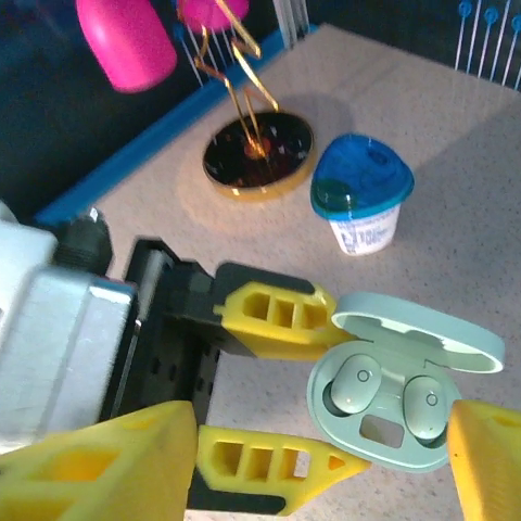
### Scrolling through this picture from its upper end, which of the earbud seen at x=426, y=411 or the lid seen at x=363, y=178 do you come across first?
The lid.

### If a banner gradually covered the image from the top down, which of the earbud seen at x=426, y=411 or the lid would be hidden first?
The lid.

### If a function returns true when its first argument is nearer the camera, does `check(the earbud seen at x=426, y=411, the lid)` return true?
Yes.

